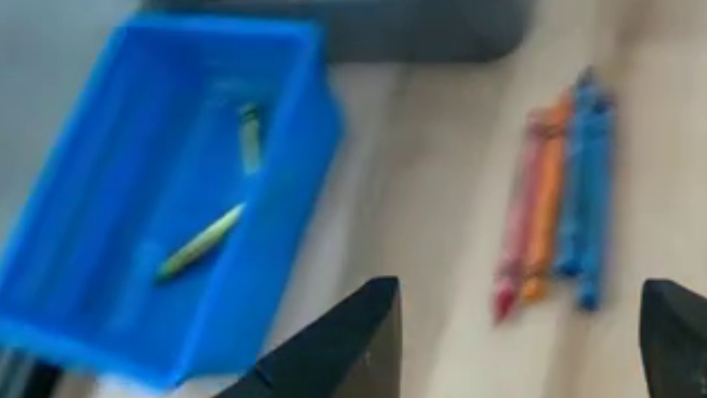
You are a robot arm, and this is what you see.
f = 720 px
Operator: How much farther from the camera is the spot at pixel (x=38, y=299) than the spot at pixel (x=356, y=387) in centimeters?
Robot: 25.9 centimeters
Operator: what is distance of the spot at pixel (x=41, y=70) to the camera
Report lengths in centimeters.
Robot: 188.5 centimeters
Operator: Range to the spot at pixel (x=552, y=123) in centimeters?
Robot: 29.1 centimeters
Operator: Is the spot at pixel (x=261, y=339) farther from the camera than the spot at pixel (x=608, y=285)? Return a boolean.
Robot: true
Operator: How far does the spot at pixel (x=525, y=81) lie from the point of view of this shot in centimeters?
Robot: 31.1 centimeters
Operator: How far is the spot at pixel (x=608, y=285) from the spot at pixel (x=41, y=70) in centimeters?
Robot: 186.7 centimeters
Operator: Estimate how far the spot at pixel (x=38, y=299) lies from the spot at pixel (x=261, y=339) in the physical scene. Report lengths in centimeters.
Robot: 10.0 centimeters
